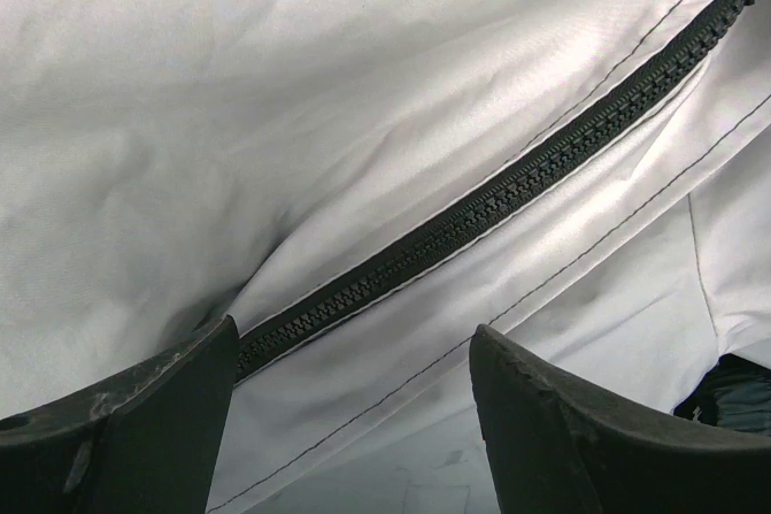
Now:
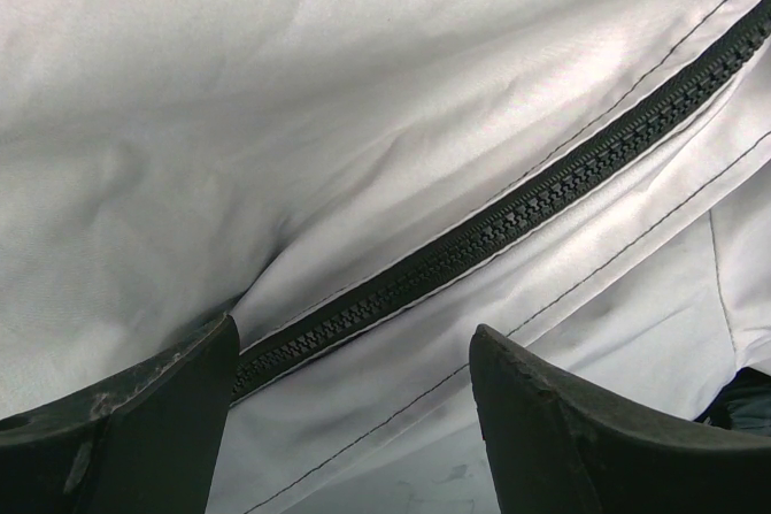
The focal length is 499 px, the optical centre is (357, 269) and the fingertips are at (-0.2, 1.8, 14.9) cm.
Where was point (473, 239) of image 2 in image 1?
[456, 224]
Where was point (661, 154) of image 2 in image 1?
[634, 139]
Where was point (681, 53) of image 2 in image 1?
[650, 43]
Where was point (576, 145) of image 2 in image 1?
[552, 133]
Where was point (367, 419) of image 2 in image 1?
[361, 399]
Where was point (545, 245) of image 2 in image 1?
[527, 228]
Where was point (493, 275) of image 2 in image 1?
[478, 258]
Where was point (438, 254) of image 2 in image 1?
[424, 238]
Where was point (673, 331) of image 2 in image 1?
[657, 317]
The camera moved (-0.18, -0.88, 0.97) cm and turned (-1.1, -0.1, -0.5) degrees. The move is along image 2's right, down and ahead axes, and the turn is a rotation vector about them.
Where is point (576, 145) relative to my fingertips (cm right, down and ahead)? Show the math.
Match in image 1: (552, 133)
Lens distortion: small
Corrected for the turn = (552, 133) rotated by (1.1, 0.1, 0.5) degrees = (555, 124)
Disparity in x = 555 - 576 = -21 px
Pixels from centre = 555 - 357 = 198 px
Depth = (focal length × move right - pixels from centre × move ahead) / disparity = (499 × (-0.18) - 198 × 0.97) / (-21) = (-89.82 - 192.06) / (-21) = -281.88 / (-21) = 13.4 cm
Right of the camera = (x - centre x) × depth / focal length = (576 - 357) × 13.4 / 499 = 5.9 cm
Down from the camera = (y - centre y) × depth / focal length = (145 - 269) × 13.4 / 499 = -3.3 cm
From the fingertips = (right, down, depth) - fingertips = (5.9, -3.3, 13.4) - (-0.2, 1.8, 14.9) = (6.1, -5.1, -1.5) cm
Would the fingertips close on that exact spot? no
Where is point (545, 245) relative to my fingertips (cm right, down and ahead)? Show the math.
Match in image 1: (527, 228)
Lens distortion: small
Corrected for the turn = (527, 228) rotated by (1.1, 0.1, 0.5) degrees = (529, 220)
Disparity in y = 220 - 245 = -25 px
Pixels from centre = 220 - 269 = -49 px
Depth = (focal length × move down - pixels from centre × move ahead) / disparity = (499 × (-0.88) - (-49) × 0.97) / (-25) = (-439.12 - (-47.53)) / (-25) = -391.59 / (-25) = 15.7 cm
Right of the camera = (x - centre x) × depth / focal length = (545 - 357) × 15.7 / 499 = 5.9 cm
Down from the camera = (y - centre y) × depth / focal length = (245 - 269) × 15.7 / 499 = -0.8 cm
From the fingertips = (right, down, depth) - fingertips = (5.9, -0.8, 15.7) - (-0.2, 1.8, 14.9) = (6.1, -2.6, 0.8) cm
Would the fingertips close on that exact spot? no
